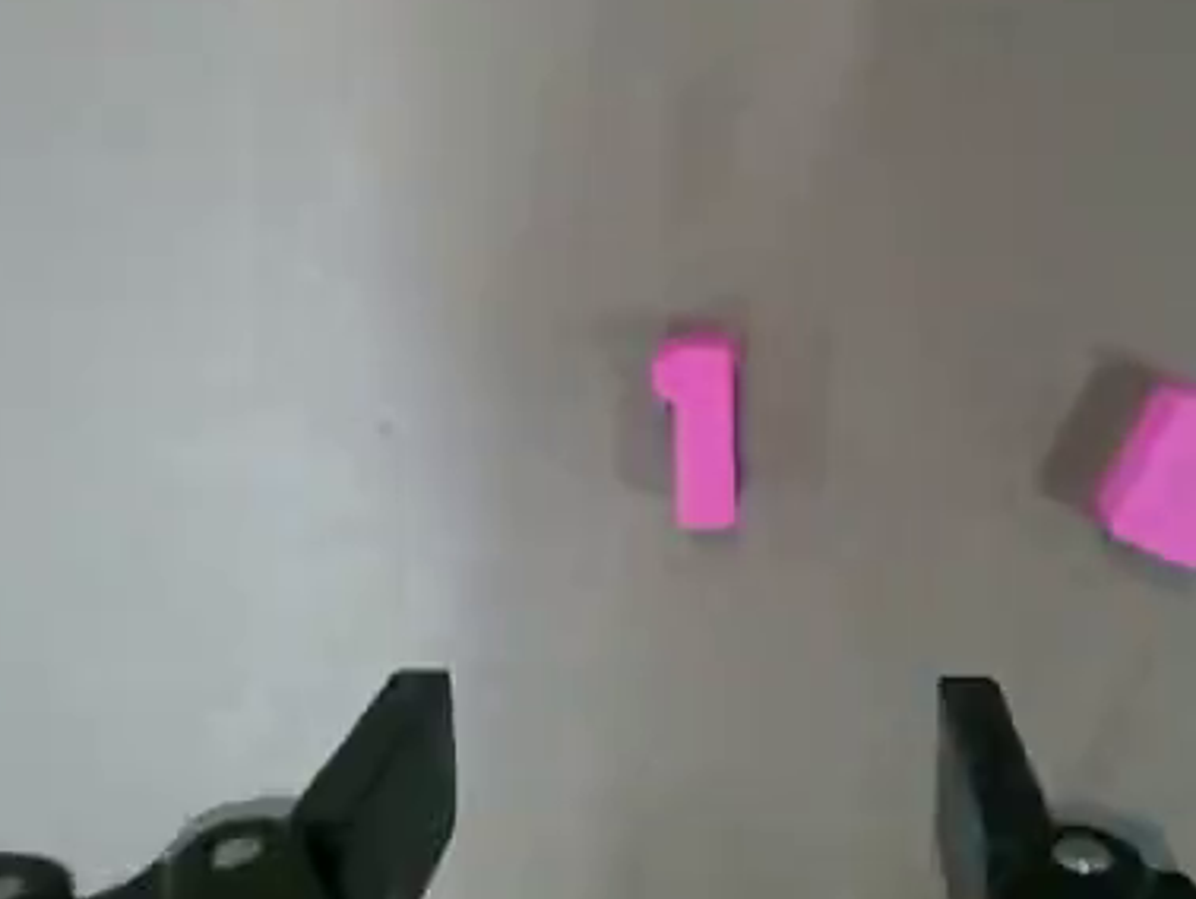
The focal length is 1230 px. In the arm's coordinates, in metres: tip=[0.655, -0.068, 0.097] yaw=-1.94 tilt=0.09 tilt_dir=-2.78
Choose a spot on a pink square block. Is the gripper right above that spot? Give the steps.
Pink square block: at (1184, 473)
Where the gripper would land: (703, 493)
Error right in the picture ≈ 0.096 m
Error up in the picture ≈ 0.003 m
Picture right, in the arm's axes = (cos(yaw), sin(yaw)) = (cos(-1.94), sin(-1.94)) = (-0.361, -0.933)
Picture up, in the arm's axes = (-sin(yaw), cos(yaw)) = (0.933, -0.361)
Move = error right × picture right + error up × picture up = 0.096 × (-0.361, -0.933) + 0.003 × (0.933, -0.361) = (-0.032, -0.091) m
Goal = tip + move = (0.655, -0.068) + (-0.032, -0.091) = (0.623, -0.159) m
Length of the move = √((-0.032)² + (-0.091)²) = 0.096 m
Lined up (within 0.02 m)? 0.096 ≥ 0.02, so no
